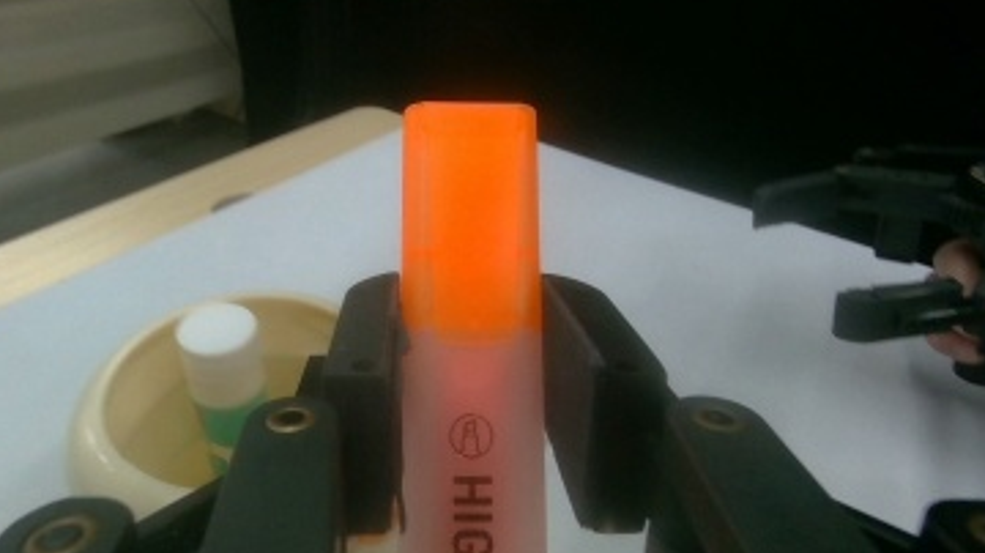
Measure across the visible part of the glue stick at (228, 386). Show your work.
Physical span ≈ 2.3 cm
Edges: (191, 395), (264, 379)
Apparent span = √((264 − 191)² + (395 − 379)²) = 75 px
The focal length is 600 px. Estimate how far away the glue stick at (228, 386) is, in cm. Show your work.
Depth = focal length × physical span ÷ apparent span = 600 × 2.3 ÷ 75 = 18.4 cm
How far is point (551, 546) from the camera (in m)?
0.245
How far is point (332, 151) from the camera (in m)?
0.577
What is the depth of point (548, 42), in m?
0.932
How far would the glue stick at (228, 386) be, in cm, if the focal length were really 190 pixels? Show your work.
Depth = focal length × physical span ÷ apparent span = 190 × 2.3 ÷ 75 = 5.8 cm
